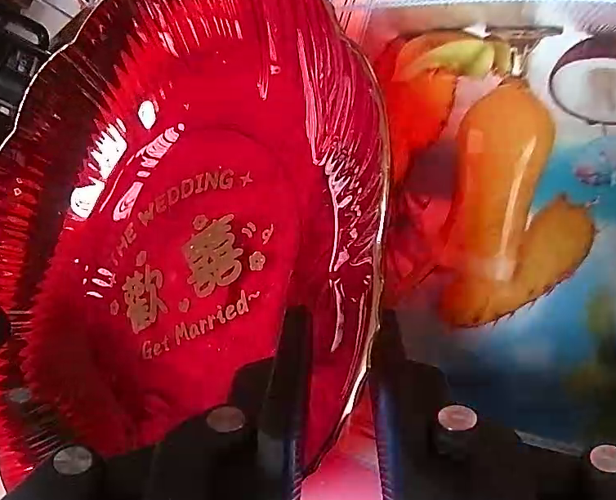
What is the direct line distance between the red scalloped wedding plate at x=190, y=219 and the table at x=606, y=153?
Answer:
143 mm
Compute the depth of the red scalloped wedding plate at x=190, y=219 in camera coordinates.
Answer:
187 mm
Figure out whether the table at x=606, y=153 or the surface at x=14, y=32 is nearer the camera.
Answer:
The table at x=606, y=153
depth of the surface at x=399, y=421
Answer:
82 mm
